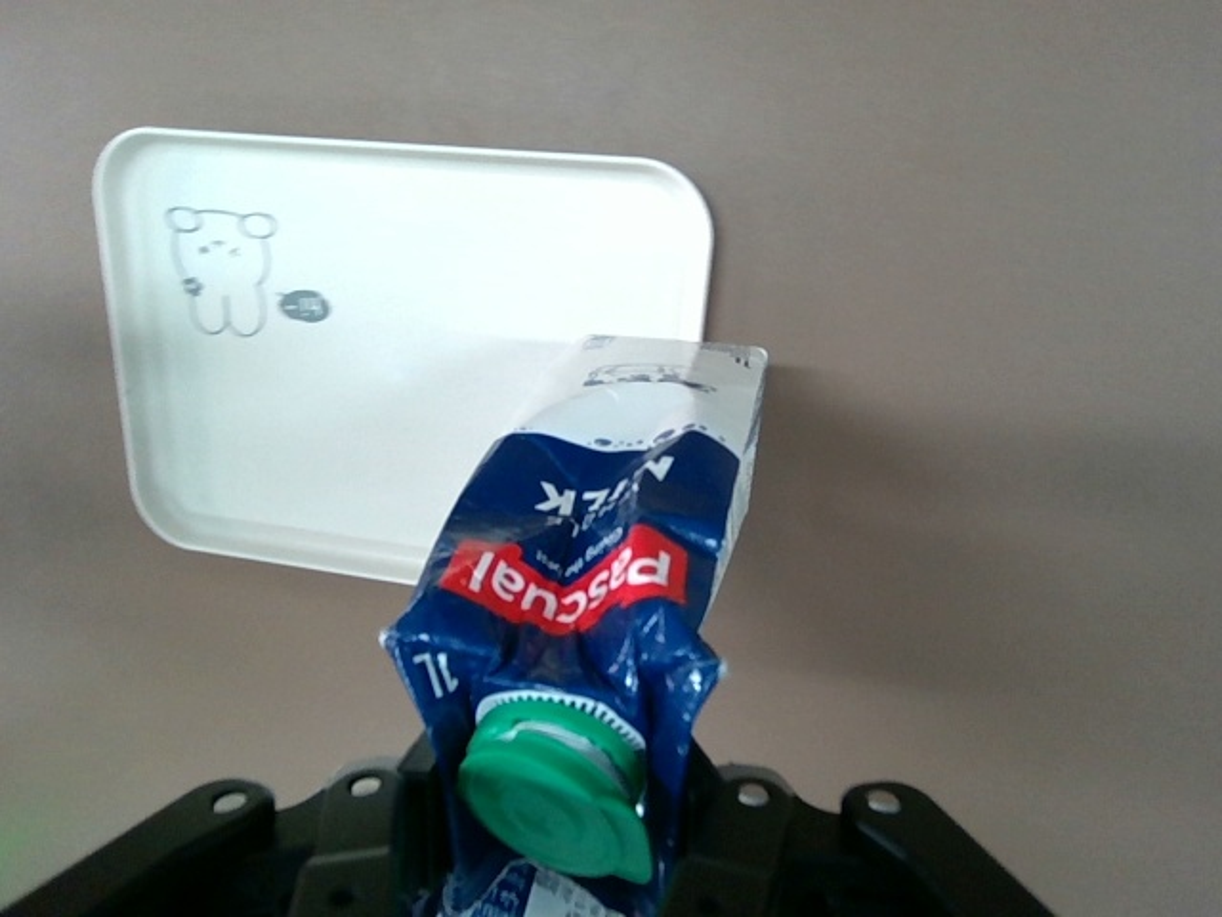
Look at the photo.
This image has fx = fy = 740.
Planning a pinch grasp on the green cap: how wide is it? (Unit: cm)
Best guess: 3.1 cm.
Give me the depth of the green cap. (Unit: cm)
11.2 cm or so.
